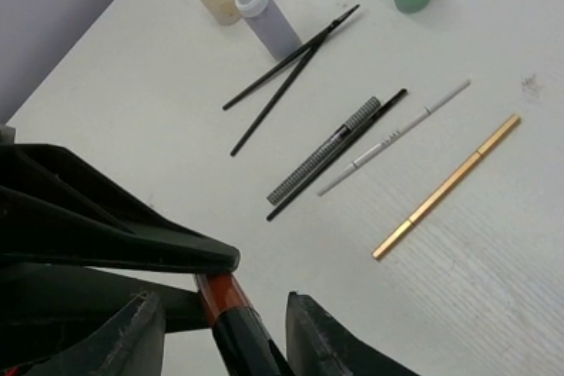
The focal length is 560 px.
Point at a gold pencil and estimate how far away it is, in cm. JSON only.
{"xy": [446, 187], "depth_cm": 43.2}
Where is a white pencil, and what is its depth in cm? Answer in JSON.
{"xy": [399, 134], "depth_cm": 46.5}
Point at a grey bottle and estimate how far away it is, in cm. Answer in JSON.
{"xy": [261, 13], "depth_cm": 49.0}
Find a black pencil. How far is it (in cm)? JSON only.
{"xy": [335, 155], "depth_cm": 49.0}
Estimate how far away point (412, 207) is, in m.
0.444
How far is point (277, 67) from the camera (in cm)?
54.4
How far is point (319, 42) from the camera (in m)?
0.533
